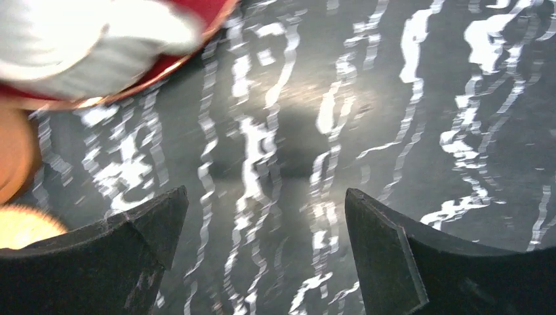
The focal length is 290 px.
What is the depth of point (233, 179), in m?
0.231
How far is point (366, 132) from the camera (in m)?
0.223
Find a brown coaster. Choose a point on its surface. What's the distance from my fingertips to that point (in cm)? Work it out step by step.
Where the fingertips would meet: at (263, 194), depth: about 14.9 cm
Brown coaster: at (19, 151), depth: about 22.0 cm
Ahead = object depth - fingertip depth = 22.0 - 14.9 = 7.1 cm
Right of the fingertips: about -19.5 cm
Down from the fingertips: about -2.5 cm
Distance = sqrt(ahead^2 + right^2 + down^2) = sqrt(7.1^2 + (-19.5)^2 + (-2.5)^2) = 20.9 cm
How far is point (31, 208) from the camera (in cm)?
23.7
